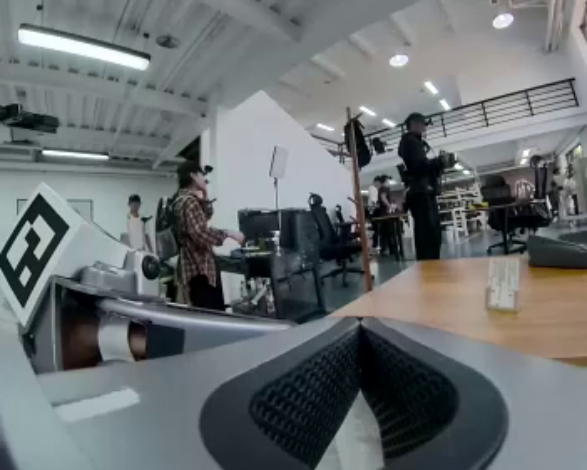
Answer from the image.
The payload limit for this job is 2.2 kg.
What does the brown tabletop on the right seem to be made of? It seems to be made of wood, or something with a wood-look finish.
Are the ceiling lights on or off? On
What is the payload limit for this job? The payload limit for this job is 2.2 kg.
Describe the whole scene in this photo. A gripper with dark, textured fingers is in the foreground, near a brown tabletop and a panel with a black-and-white square marker. Behind it is a large, bright indoor workspace with several people, office chairs and desks. The ceiling is white with lights, and there is an upper level with a dark railing.
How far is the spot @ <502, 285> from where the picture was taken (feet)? Approx. 1.8 feet.
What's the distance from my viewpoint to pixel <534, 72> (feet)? Approx. 11.3 feet.
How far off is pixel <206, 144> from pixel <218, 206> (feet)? Approx. 3.3 feet.
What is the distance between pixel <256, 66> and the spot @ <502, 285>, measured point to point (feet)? Approx. 9.3 feet.
